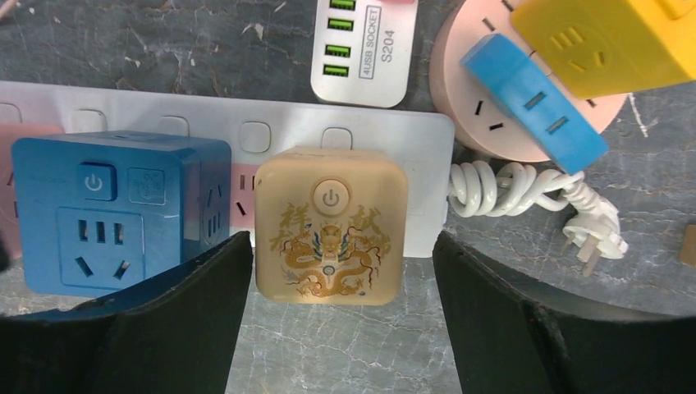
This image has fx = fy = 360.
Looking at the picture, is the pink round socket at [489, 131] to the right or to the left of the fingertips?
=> Right.
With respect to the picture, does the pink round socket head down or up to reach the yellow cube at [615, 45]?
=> Up.
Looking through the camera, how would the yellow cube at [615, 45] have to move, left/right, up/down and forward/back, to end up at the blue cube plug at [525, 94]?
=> Left: 39 millimetres, down: 22 millimetres, back: 8 millimetres.
